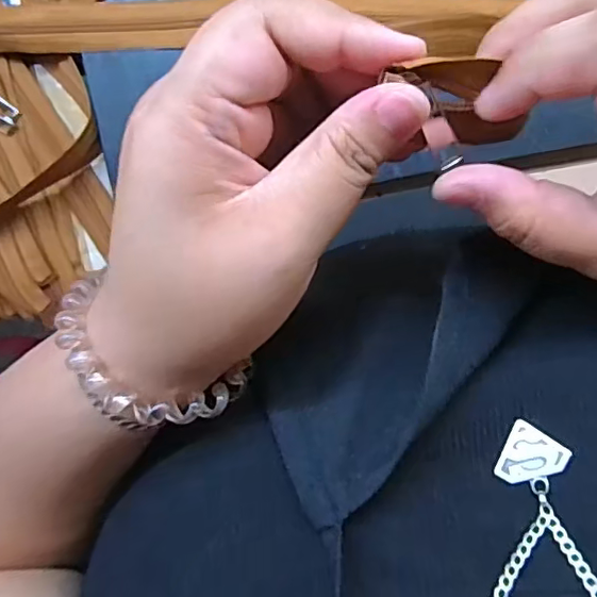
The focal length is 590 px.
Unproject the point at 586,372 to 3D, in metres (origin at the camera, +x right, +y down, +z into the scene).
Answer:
(0.097, 0.025, 0.192)

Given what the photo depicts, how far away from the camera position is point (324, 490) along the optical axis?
0.619 feet

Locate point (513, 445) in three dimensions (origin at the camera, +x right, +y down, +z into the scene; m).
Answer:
(0.072, 0.049, 0.196)

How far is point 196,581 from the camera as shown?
0.197m

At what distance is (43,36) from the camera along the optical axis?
1.257ft

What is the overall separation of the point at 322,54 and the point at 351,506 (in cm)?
13.1

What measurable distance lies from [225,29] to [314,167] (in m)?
0.043

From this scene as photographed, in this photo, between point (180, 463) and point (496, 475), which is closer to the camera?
point (496, 475)

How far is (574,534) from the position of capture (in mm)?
181

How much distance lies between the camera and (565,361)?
0.196 m

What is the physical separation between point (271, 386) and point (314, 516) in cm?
4.9

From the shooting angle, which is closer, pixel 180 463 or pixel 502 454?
pixel 502 454

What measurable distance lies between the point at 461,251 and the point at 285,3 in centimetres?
10.0

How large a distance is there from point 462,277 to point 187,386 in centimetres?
9.7

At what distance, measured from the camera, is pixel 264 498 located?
7.80 inches

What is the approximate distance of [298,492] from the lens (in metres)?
0.192

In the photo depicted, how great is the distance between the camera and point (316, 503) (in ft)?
0.615

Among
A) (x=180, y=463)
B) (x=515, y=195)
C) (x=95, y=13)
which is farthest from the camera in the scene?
(x=95, y=13)

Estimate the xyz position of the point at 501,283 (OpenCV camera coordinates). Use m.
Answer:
(0.076, -0.005, 0.212)

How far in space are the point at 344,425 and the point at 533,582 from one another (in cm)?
7.3

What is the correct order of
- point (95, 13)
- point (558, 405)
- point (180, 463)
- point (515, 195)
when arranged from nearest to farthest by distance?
point (515, 195), point (558, 405), point (180, 463), point (95, 13)

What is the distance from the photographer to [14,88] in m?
0.421
